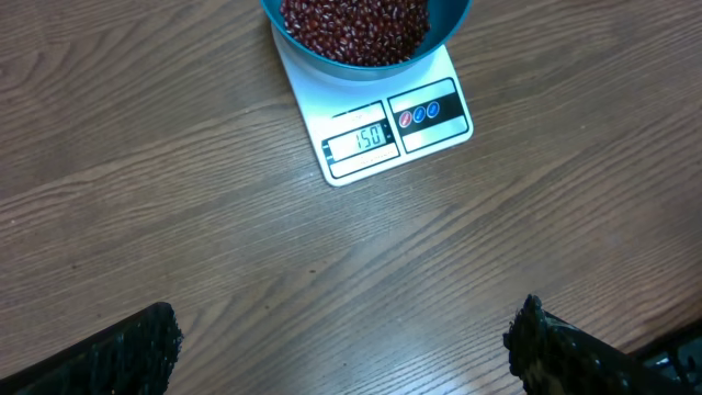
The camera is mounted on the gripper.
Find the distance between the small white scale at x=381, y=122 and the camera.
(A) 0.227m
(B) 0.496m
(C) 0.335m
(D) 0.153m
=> (C) 0.335m
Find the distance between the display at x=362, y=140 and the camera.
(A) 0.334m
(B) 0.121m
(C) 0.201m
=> (A) 0.334m
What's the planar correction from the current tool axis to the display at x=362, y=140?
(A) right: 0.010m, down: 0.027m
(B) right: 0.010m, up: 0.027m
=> (A) right: 0.010m, down: 0.027m
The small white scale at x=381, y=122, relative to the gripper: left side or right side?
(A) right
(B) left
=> (A) right
